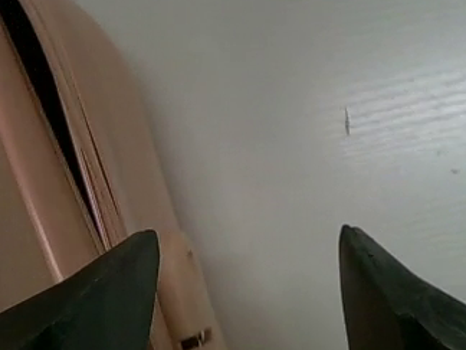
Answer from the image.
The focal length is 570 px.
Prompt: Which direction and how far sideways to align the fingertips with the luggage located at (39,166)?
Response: The left/right gap between the gripper fingers and the luggage located at (39,166) measures 6.1 centimetres left.

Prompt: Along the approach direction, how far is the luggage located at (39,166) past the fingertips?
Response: Along the tool axis, the luggage located at (39,166) sits beyond the tool tip by 2.6 centimetres.

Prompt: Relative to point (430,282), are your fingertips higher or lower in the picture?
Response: In the picture, the fingertips appear higher than point (430,282).

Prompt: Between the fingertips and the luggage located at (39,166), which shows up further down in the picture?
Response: The fingertips are further down in the picture.

